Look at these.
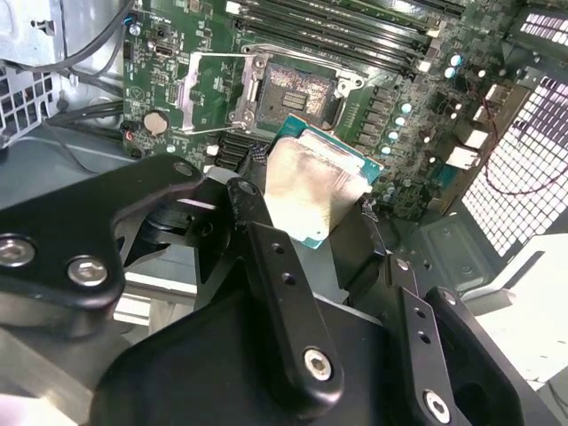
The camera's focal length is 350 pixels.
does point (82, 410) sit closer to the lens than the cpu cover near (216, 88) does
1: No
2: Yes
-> 2
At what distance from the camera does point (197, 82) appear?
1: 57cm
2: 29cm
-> 2
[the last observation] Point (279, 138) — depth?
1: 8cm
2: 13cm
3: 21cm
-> 2
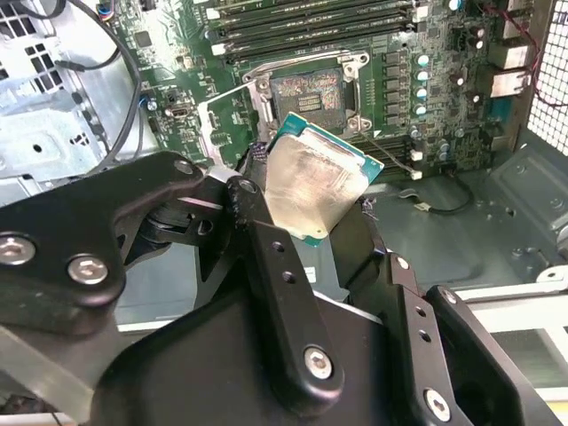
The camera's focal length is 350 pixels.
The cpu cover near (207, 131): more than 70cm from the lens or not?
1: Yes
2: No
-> 2
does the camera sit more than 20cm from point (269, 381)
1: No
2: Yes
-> 1
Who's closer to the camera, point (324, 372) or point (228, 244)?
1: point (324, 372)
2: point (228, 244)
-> 1
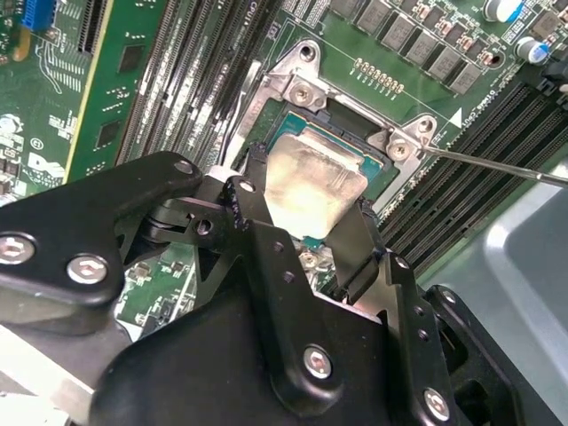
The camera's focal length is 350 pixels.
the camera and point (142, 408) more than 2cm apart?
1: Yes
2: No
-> 1
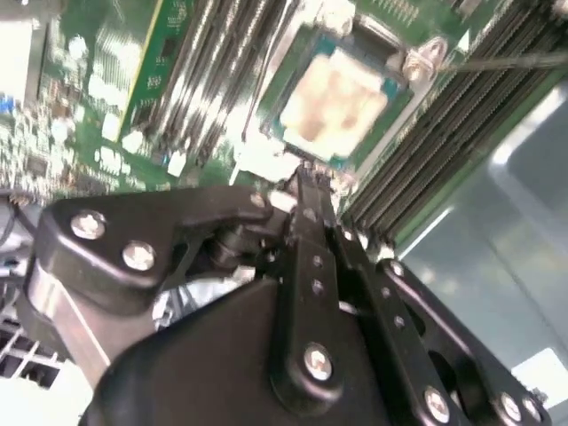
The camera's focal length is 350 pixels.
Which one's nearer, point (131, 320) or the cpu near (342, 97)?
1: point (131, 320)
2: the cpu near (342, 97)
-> 1
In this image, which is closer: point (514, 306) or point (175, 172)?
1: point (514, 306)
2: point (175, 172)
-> 1
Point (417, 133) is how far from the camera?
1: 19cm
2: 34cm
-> 1
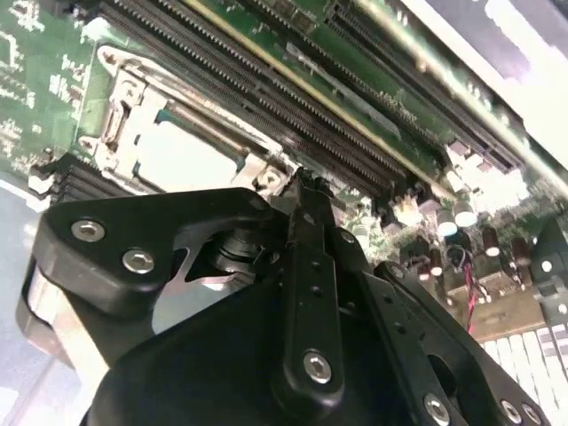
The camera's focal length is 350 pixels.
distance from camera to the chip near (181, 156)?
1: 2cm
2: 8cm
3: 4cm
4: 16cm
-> 4
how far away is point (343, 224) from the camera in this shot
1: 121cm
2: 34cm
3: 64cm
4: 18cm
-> 4
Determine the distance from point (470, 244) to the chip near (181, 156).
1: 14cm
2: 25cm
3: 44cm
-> 1
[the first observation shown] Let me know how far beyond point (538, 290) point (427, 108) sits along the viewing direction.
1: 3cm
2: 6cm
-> 2
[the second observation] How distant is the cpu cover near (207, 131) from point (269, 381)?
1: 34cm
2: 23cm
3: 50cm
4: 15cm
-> 2
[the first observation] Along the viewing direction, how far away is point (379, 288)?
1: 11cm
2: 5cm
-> 1
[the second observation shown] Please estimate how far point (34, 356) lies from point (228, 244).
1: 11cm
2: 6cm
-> 2
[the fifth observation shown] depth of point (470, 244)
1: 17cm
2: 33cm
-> 1
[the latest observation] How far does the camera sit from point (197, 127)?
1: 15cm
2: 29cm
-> 1
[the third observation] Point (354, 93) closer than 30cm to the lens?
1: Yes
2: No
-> 1
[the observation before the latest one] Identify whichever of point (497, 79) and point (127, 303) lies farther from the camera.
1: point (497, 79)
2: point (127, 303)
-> 1
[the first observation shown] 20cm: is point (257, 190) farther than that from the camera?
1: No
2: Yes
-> 1
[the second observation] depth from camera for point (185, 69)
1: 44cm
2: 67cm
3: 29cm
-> 3
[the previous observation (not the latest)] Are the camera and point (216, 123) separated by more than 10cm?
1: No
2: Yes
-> 2
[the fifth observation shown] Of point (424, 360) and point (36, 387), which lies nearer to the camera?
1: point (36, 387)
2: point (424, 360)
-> 2
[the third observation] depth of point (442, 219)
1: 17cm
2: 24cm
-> 1
